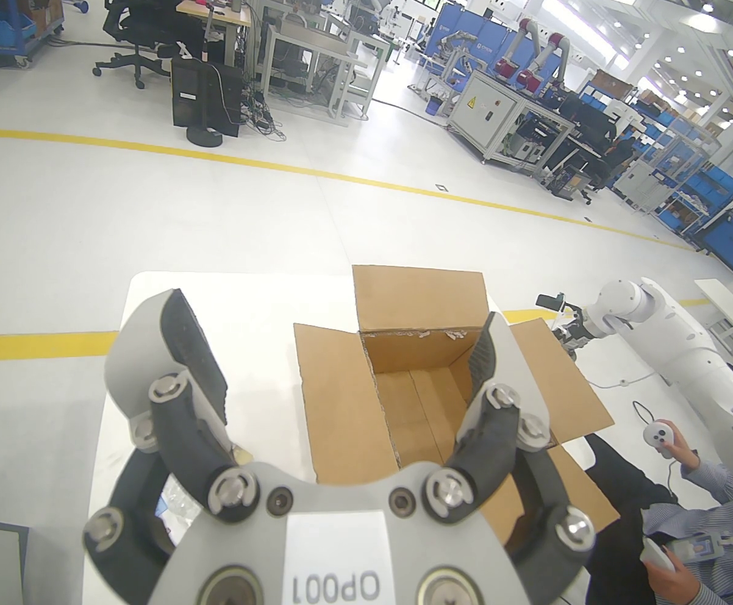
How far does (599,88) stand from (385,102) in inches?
217.35

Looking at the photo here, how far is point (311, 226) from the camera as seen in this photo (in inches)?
73.92

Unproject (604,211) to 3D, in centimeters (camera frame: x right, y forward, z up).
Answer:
(416.7, 511.7, 158.1)

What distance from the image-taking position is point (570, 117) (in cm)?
415.2

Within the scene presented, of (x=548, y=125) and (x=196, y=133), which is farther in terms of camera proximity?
(x=548, y=125)

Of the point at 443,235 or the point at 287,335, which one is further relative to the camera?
the point at 443,235

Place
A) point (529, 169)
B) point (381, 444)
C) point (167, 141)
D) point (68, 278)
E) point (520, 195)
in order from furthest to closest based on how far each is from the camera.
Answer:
point (529, 169) > point (520, 195) > point (167, 141) > point (68, 278) > point (381, 444)

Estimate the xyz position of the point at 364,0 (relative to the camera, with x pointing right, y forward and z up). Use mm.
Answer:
(-10, 2963, 3309)

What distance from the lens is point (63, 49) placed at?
2144 mm

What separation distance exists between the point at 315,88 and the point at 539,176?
366.6 cm

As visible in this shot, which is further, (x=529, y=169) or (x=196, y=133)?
(x=529, y=169)

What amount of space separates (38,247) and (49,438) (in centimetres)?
86.7

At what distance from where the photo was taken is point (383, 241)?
207.1cm

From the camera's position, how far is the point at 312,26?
2847 mm

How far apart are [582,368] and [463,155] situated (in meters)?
3.252

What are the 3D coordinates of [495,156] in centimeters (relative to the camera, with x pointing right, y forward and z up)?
(183.7, 415.3, 207.6)

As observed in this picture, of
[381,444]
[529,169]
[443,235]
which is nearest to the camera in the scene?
[381,444]

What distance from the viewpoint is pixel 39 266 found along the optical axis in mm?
1047

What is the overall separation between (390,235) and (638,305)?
5.582 ft

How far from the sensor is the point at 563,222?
152.31 inches

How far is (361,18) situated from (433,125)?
186.1 centimetres

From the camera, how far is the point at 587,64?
20.415ft

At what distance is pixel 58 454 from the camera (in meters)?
0.754
